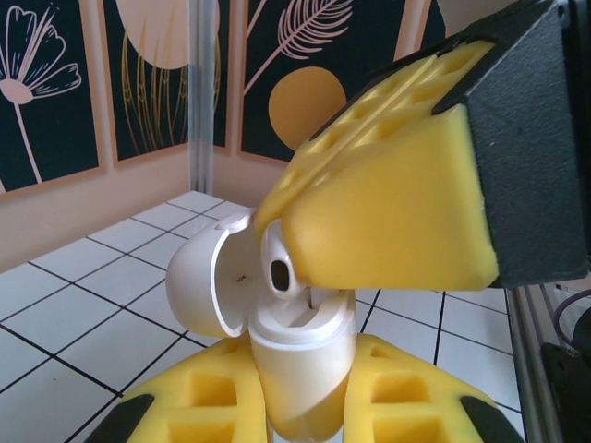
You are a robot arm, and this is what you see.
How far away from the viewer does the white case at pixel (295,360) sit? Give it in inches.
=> 2.7in
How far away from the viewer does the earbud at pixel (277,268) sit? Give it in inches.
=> 2.8in
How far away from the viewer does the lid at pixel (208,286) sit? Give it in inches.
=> 2.7in
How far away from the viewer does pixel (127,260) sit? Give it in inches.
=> 23.4in
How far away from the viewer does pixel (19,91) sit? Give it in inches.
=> 19.6in
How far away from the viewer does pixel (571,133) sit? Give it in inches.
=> 2.8in
